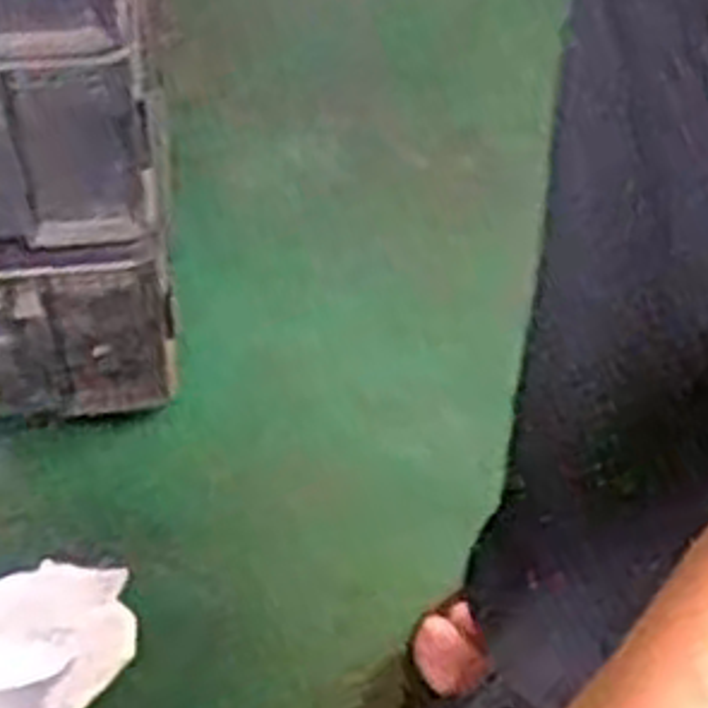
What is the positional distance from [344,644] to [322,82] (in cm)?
41.6

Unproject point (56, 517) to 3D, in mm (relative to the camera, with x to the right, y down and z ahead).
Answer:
(-151, 83, 790)

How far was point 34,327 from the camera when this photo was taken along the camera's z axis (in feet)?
2.33

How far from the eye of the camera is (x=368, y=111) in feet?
3.70

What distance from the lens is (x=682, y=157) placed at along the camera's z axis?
1188 millimetres

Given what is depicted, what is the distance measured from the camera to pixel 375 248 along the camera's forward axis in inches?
45.22

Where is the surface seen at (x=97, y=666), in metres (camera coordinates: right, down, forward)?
(-0.108, 0.133, 0.657)

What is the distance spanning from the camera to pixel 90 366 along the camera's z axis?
0.75m

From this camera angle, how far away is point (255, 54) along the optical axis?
1051 mm

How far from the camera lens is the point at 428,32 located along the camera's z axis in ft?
3.81

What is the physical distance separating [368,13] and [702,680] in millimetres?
781

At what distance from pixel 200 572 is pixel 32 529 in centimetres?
9.7

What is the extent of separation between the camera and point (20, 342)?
71.5cm

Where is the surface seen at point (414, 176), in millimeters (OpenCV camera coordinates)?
(49, -142, 1207)

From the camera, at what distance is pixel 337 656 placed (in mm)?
864
